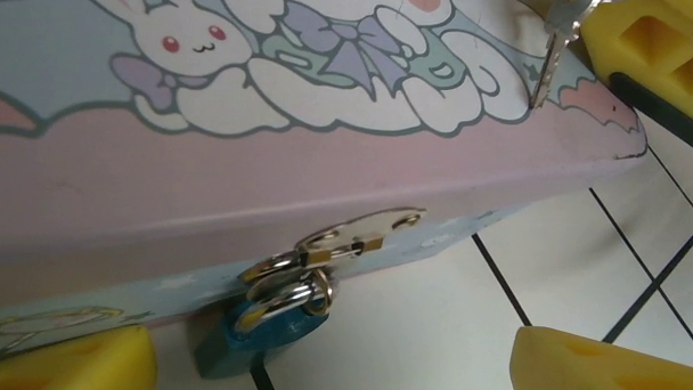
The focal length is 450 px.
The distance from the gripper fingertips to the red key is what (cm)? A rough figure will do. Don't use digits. no red key in this image
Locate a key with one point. (556,39)
